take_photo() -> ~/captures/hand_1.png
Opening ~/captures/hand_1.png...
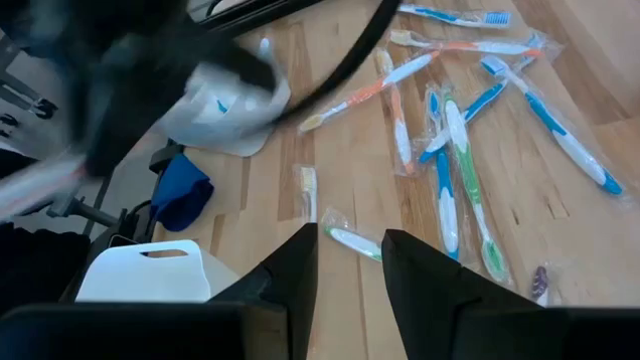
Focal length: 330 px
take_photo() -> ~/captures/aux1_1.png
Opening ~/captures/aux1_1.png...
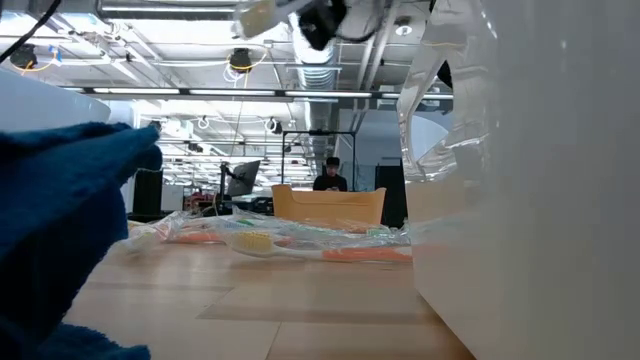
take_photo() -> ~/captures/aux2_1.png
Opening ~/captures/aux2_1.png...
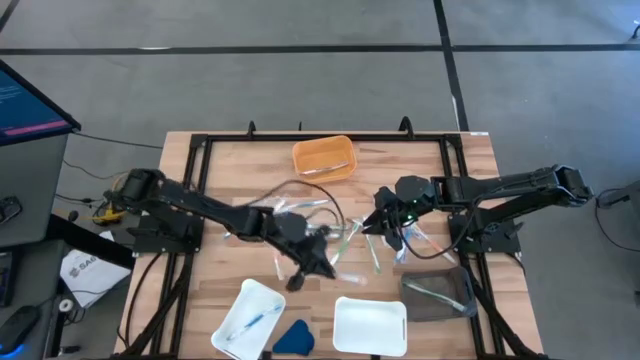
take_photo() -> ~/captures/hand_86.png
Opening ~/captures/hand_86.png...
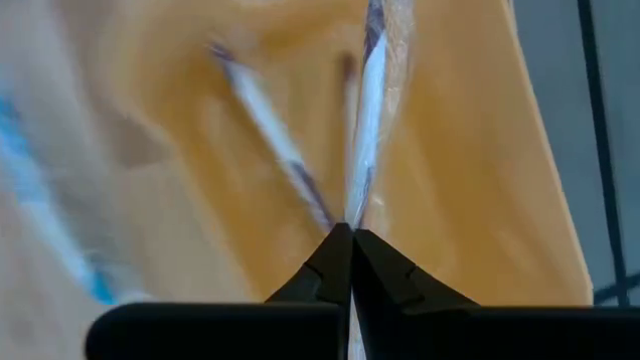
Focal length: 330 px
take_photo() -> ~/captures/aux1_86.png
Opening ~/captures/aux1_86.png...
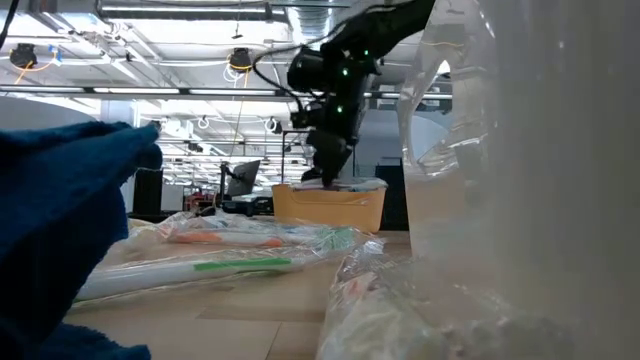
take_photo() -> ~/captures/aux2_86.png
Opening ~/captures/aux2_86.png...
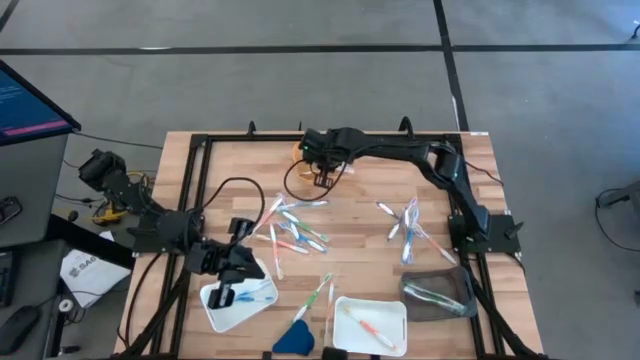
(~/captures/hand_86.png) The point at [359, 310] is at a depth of 8.9 centimeters.
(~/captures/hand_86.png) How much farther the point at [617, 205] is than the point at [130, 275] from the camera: 131.9 centimeters.
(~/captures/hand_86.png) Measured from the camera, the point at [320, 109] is 18.4 centimeters away.
